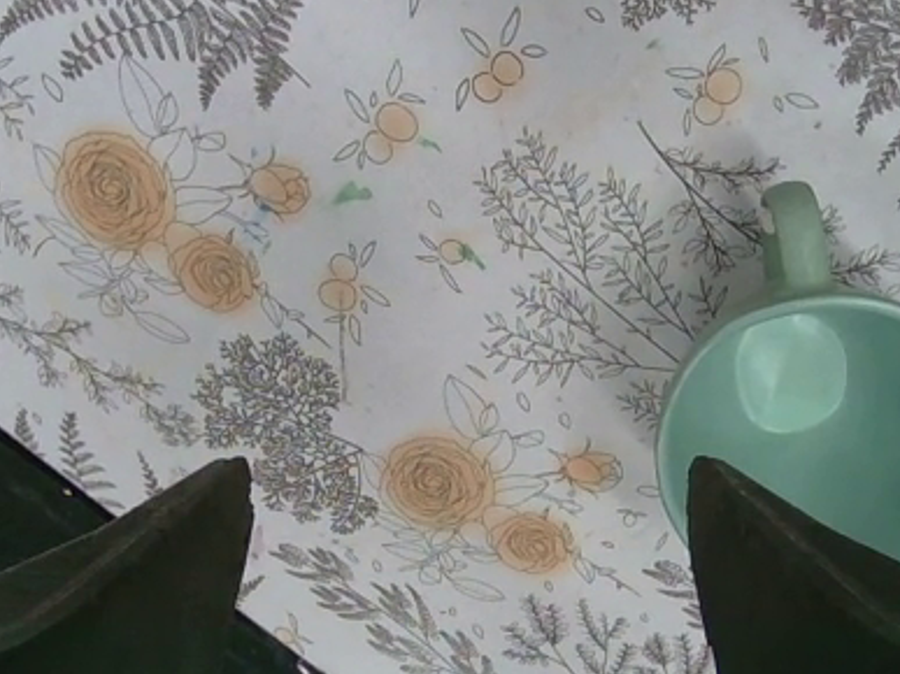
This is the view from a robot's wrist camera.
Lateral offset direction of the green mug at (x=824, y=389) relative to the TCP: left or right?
right
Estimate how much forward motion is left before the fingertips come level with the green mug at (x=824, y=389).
97 millimeters
